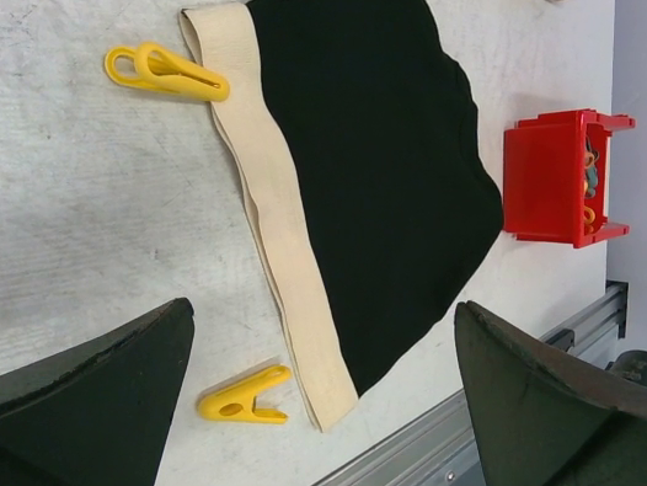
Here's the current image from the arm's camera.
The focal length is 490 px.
Q: To come at the yellow clip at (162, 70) from its side facing away from the gripper, should you approach it from its left or right, in the camera's view?
(a) left
(b) right
A: (a)
Q: To get farther from the yellow clip, which way should the gripper slide sideways in the camera's view, left or right?
(a) right
(b) left
A: (a)
